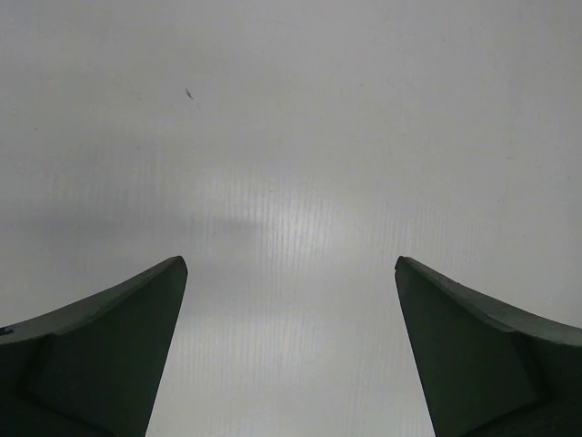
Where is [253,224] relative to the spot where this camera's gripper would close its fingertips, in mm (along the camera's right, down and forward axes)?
(-27, -17, 112)

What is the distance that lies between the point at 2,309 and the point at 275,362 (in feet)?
0.598

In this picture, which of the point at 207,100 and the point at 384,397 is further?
the point at 384,397

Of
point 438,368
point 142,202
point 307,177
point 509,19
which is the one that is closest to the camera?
point 438,368

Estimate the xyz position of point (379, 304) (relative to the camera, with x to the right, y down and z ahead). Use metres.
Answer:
(0.072, 0.067, 0.297)

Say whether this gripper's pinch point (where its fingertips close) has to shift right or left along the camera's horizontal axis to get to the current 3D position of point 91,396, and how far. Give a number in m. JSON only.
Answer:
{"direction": "left", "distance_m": 0.045}

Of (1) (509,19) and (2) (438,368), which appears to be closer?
(2) (438,368)

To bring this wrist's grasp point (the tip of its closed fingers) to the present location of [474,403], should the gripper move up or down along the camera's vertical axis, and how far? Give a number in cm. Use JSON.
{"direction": "down", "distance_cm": 2.6}

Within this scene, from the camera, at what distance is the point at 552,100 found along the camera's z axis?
1.144 ft

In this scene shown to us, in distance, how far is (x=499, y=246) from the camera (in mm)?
335

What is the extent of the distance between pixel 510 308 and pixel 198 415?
0.774 ft

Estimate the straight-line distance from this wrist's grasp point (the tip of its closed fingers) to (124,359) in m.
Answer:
0.072

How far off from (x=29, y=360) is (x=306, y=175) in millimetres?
226

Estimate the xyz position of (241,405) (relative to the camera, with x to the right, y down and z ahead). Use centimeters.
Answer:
(-3.9, 13.5, 26.4)

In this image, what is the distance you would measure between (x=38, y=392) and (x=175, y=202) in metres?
0.188

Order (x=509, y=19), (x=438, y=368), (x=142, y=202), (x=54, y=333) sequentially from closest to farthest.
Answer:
1. (x=54, y=333)
2. (x=438, y=368)
3. (x=142, y=202)
4. (x=509, y=19)

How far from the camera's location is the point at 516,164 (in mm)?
337

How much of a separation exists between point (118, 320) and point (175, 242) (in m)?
0.156

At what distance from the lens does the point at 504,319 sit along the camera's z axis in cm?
8.3

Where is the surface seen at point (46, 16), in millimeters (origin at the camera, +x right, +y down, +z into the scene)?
(-151, -127, 217)

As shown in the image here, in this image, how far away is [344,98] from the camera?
28.0cm

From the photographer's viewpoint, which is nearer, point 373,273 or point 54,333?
point 54,333

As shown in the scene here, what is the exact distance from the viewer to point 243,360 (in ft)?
0.865

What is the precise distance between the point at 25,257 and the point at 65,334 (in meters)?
0.188

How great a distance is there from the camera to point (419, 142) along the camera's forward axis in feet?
0.993

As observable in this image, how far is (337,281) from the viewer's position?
0.933 ft

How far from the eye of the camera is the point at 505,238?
0.336 meters
